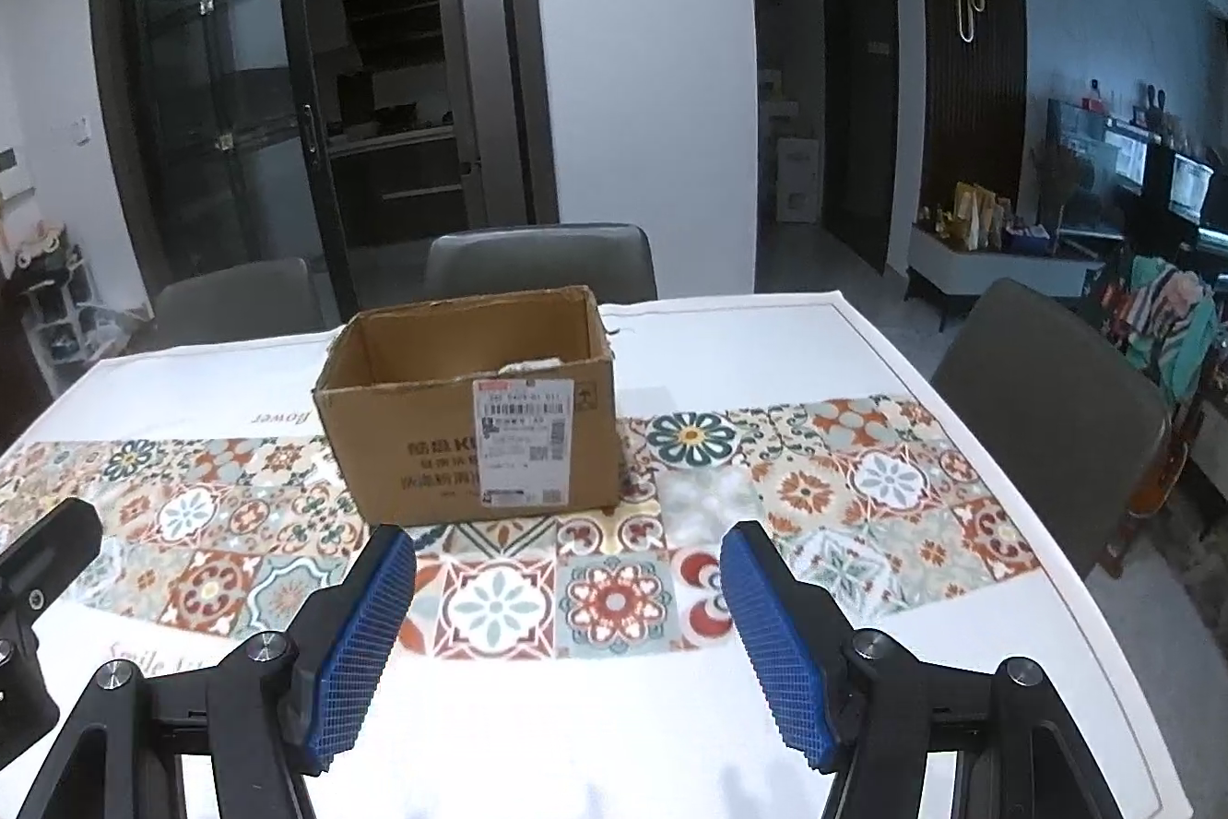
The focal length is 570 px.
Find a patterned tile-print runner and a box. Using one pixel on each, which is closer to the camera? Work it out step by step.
Patterned tile-print runner: pixel (217, 534), depth ≈ 48.6 cm
Box: pixel (381, 359), depth ≈ 55.3 cm
Depths: 48.6 < 55.3
Answer: patterned tile-print runner
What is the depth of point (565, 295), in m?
0.534
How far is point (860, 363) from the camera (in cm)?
65.7
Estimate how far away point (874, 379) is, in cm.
62.4
